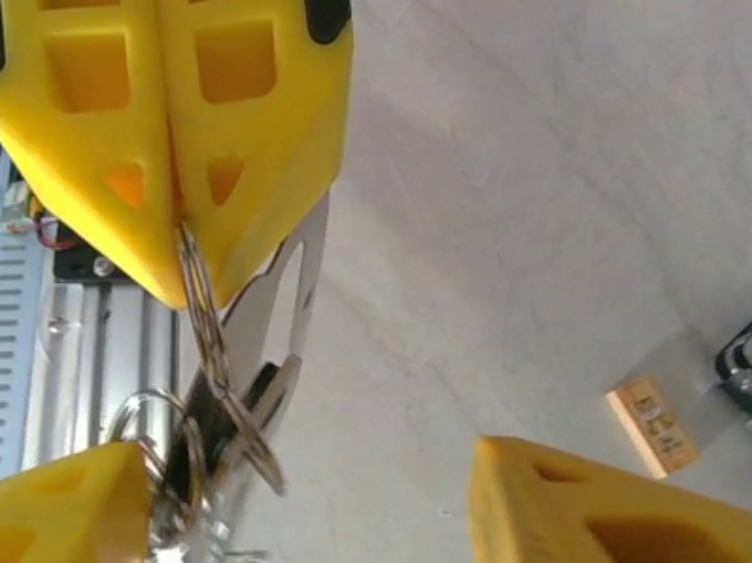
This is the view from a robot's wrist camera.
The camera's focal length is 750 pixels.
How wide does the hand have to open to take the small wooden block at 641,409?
35 mm

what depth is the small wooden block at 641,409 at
484 mm

